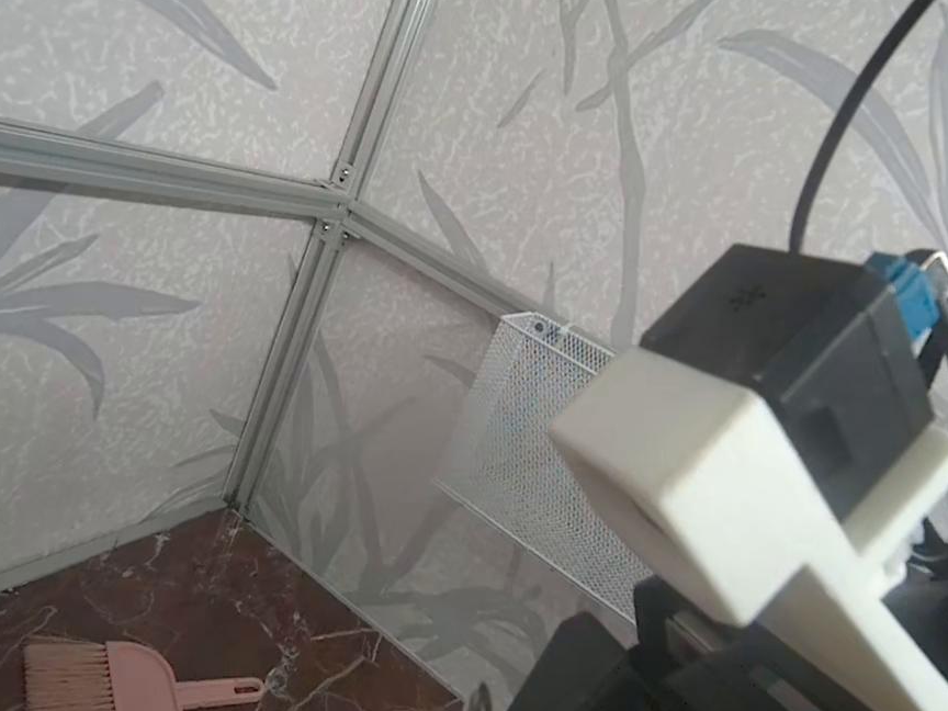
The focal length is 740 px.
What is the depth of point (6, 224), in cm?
57.3
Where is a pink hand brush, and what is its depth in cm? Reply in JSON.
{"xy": [100, 709], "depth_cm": 60.0}
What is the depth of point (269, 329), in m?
0.917
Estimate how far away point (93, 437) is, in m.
0.749
